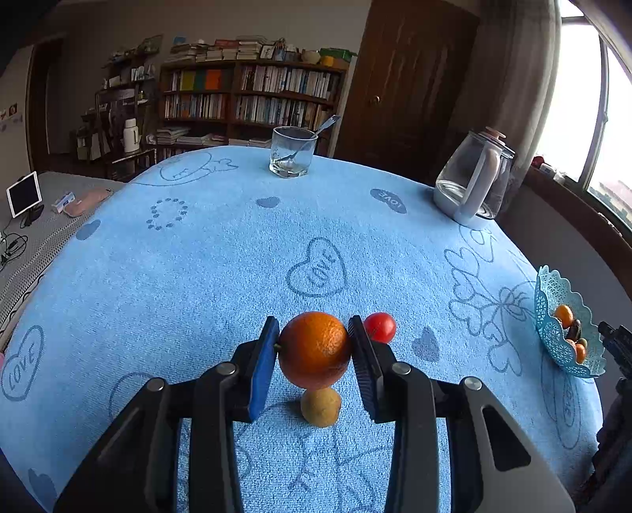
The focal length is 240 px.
Estimate how far from the lens the surface at (x=317, y=186) is. Use inches.
Answer: 15.0 inches.
Estimate how far from the lens the surface at (x=454, y=223) is. Use inches.
Answer: 15.8 inches.
Estimate how far from the lens the surface at (x=277, y=213) is. Use inches.
Answer: 11.6 inches.
Estimate how far from the lens the surface at (x=249, y=208) is. Use inches.
Answer: 11.4 inches.
Estimate how far from the lens the surface at (x=387, y=283) is. Use inches.
Answer: 9.6 inches.
Estimate how far from the lens the surface at (x=305, y=74) is. Use inches.
Answer: 55.0 inches.
